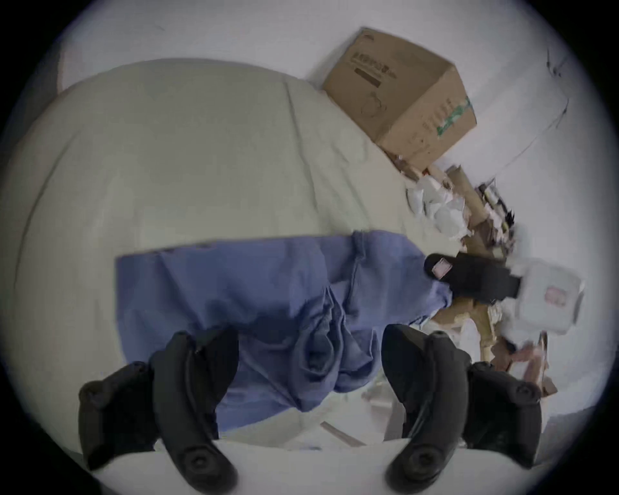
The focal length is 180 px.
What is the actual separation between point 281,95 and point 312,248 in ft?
1.776

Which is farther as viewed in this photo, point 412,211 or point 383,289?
point 412,211

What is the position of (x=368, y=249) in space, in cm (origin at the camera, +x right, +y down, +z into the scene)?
(7.9, 0.2, 23.7)

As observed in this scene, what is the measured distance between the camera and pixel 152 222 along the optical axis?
145 millimetres

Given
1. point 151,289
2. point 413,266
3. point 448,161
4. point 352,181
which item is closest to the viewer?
point 151,289

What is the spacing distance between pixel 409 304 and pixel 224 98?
545 millimetres

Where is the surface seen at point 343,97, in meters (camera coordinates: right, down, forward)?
(0.166, -0.753, 0.703)

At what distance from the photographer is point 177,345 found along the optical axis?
6.4cm

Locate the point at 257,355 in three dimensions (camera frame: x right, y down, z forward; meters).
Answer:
(-0.045, 0.092, 0.137)

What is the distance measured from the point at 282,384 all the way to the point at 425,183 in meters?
0.811

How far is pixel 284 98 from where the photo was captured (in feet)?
1.442

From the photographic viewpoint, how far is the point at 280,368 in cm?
13.5

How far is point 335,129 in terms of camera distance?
18.86 inches

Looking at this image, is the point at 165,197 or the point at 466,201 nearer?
the point at 165,197

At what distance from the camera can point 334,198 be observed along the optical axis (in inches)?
11.85

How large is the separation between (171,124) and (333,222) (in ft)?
1.063

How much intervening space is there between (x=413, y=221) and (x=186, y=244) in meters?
0.515

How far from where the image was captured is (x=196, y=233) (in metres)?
0.167

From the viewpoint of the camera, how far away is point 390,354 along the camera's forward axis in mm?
84

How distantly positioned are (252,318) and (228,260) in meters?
0.057

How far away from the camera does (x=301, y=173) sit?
0.950ft

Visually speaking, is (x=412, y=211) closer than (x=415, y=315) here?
No

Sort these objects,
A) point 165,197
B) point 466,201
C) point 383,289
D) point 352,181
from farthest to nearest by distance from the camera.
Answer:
1. point 466,201
2. point 352,181
3. point 383,289
4. point 165,197
